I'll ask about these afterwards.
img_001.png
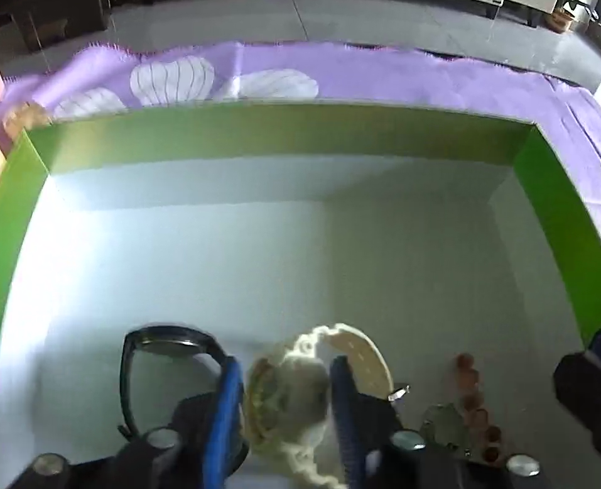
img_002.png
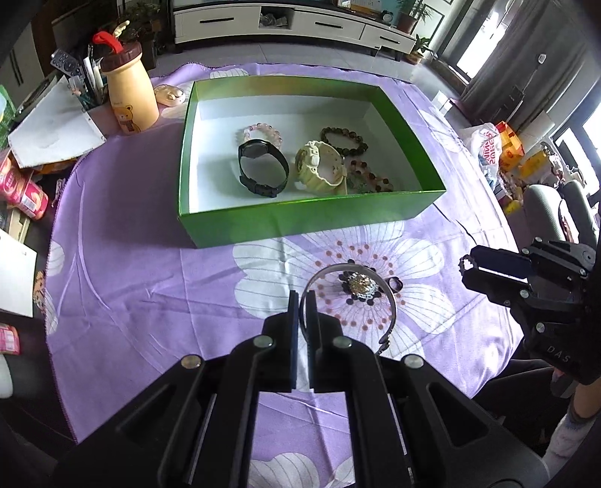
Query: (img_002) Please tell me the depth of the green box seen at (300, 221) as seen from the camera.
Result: 0.220 m
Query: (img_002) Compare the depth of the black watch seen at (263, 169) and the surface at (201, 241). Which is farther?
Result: the black watch seen at (263, 169)
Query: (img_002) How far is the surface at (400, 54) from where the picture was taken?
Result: 1.578 m
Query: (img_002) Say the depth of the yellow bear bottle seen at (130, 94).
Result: 0.206 m
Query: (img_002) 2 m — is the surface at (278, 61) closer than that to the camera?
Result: yes
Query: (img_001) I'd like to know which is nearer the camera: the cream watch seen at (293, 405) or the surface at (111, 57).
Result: the cream watch seen at (293, 405)
